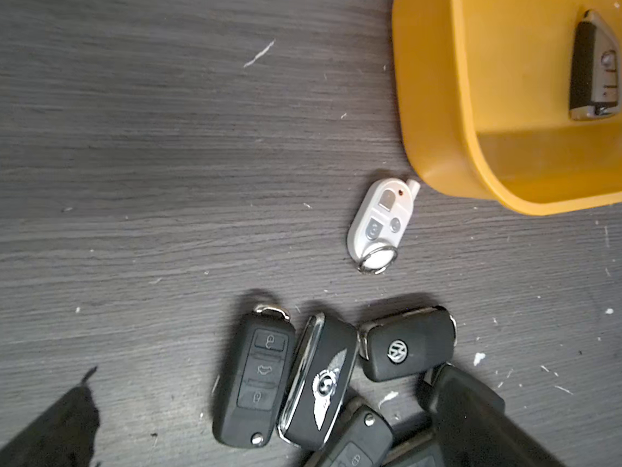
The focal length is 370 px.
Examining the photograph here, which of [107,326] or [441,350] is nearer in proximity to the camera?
[107,326]

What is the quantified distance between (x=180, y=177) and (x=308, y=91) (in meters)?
0.09

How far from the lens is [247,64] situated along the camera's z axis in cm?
19.7

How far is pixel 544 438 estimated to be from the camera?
1.011 feet

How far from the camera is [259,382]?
0.19 m

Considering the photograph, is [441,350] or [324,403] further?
[441,350]

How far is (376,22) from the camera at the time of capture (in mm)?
230

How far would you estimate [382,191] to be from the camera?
225mm

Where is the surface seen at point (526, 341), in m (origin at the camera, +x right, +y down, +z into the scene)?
(0.153, 0.072, 0.296)

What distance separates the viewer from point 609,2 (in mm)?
296

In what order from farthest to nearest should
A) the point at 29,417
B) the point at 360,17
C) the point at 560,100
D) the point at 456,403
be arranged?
1. the point at 560,100
2. the point at 360,17
3. the point at 29,417
4. the point at 456,403

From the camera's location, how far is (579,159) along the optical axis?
300mm

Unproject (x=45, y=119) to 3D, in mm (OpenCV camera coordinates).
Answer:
(-128, -51, 157)

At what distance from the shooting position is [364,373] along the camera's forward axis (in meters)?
0.23

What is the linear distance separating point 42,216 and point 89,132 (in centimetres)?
4.4

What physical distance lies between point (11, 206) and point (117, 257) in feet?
0.17

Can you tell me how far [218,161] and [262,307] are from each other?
0.08m

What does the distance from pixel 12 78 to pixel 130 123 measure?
56 millimetres

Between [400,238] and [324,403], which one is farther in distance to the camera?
[400,238]

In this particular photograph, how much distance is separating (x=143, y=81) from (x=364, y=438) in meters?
0.22

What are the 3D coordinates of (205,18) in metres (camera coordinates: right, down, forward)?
(-0.058, -0.110, 0.185)

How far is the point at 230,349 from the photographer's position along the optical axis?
0.20m

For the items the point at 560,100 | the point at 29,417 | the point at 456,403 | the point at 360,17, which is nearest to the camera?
the point at 456,403
